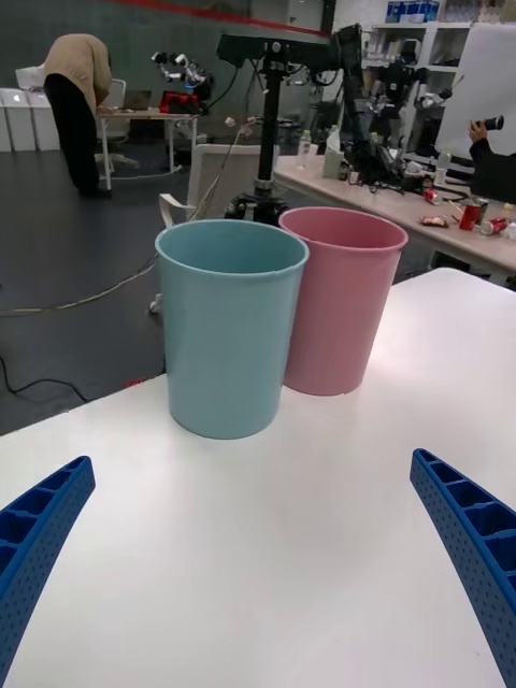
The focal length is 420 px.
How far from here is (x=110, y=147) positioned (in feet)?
17.737

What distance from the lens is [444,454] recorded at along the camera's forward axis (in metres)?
0.517

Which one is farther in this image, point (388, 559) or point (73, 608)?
point (388, 559)

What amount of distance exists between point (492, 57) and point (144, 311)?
5.653 meters

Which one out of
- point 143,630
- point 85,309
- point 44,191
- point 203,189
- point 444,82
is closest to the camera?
point 143,630

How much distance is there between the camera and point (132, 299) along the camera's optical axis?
8.338 feet

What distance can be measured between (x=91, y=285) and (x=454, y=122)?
554.1cm

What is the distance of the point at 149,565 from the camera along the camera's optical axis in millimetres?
380

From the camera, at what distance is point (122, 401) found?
560mm

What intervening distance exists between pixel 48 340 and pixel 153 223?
1957 millimetres

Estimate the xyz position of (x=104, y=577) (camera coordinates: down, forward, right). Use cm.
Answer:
(20.4, 36.9, -13.3)

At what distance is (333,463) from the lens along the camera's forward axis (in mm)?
498

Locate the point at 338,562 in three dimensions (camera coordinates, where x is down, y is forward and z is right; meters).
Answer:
(0.202, 0.392, 0.077)

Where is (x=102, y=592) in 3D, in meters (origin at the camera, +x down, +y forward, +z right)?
(0.211, 0.358, -0.131)

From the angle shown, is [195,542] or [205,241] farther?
[205,241]

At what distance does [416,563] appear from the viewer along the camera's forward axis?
39.3cm

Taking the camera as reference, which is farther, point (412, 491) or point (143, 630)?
point (412, 491)

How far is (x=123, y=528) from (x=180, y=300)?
0.231 m

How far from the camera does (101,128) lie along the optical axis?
4228 millimetres

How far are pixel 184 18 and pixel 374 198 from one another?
19.201 ft

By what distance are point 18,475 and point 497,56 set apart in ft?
22.325

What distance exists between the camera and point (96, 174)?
4097 millimetres

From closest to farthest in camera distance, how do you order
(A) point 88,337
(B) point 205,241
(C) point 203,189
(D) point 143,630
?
(D) point 143,630 → (B) point 205,241 → (C) point 203,189 → (A) point 88,337
